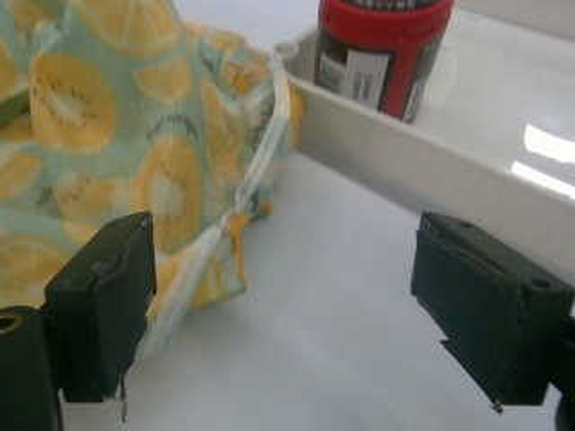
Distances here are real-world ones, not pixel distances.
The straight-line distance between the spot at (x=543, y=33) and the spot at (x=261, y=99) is 24.0 cm.
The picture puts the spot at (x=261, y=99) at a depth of 19.7 cm.
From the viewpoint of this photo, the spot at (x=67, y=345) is 6.3 cm away.
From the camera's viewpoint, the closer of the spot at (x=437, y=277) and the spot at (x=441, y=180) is the spot at (x=437, y=277).
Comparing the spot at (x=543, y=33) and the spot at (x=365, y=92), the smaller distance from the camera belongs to the spot at (x=365, y=92).
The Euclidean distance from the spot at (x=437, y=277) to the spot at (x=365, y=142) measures 13.1 cm.
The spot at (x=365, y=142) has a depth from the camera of 21.1 cm.
